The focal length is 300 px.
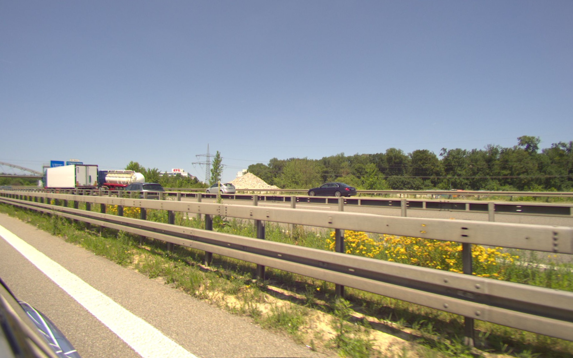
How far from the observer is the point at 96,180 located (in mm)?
37607

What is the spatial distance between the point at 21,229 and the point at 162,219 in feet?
15.3

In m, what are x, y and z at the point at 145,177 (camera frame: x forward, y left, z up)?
(37.14, 17.03, 0.06)

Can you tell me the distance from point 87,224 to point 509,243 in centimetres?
1208

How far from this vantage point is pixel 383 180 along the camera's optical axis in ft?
163

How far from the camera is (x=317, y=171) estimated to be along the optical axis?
2862 inches

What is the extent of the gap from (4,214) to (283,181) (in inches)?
2197

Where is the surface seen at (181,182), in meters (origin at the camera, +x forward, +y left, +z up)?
(66.05, 22.20, -0.86)

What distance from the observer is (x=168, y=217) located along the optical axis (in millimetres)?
10167

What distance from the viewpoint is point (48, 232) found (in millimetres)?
9108

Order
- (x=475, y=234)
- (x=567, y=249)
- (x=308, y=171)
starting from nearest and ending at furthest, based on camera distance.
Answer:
(x=567, y=249), (x=475, y=234), (x=308, y=171)

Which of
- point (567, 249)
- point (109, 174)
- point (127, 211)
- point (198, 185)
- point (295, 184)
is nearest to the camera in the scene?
point (567, 249)

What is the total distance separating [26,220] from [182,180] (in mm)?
54593

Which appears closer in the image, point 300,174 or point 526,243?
point 526,243

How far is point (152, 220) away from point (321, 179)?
6332cm

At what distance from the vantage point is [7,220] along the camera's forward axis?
12664 millimetres

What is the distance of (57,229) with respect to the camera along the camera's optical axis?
8.83 meters

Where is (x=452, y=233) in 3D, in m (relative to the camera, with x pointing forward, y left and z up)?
(2.56, -1.47, -0.46)

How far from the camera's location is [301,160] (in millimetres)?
71236

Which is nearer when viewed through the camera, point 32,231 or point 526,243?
point 526,243

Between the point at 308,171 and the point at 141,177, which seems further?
the point at 308,171

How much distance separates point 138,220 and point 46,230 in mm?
2702

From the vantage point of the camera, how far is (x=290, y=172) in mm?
70198
